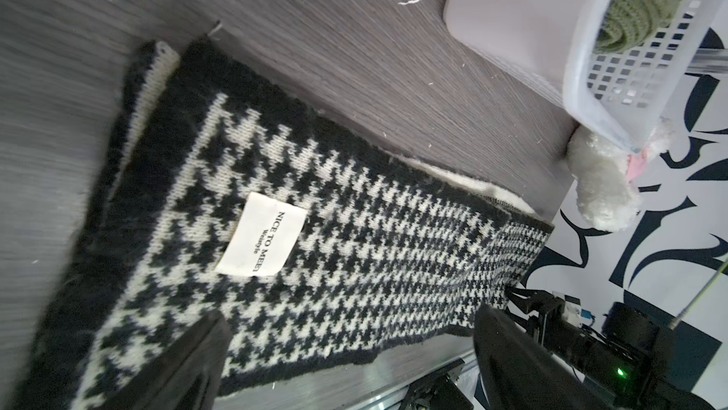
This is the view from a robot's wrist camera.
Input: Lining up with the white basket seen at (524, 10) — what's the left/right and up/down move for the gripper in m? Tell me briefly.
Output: That's 0.092 m to the right and 0.095 m up.
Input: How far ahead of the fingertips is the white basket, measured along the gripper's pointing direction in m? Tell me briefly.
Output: It's 0.097 m.
